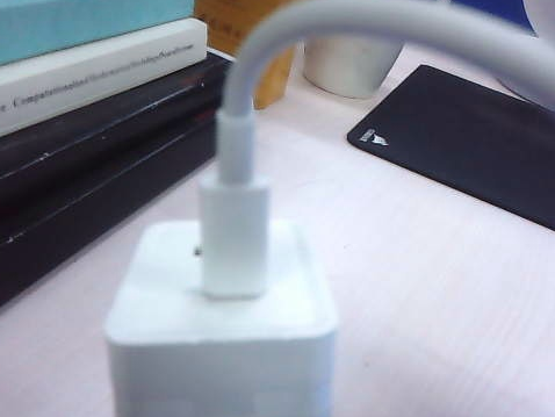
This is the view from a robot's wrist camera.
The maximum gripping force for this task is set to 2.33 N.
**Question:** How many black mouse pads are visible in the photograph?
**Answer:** There is one black mouse pad visible.

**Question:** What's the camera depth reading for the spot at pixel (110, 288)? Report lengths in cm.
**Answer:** 23

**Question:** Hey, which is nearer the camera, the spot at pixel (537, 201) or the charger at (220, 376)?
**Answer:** charger at (220, 376)

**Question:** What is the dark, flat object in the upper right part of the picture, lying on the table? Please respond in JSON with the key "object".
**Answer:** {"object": "mouse pad"}

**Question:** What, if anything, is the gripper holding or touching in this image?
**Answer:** No gripper is visible in the image, so nothing can be seen being held or touched by one.

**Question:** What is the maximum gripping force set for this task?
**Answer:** 2.33 N

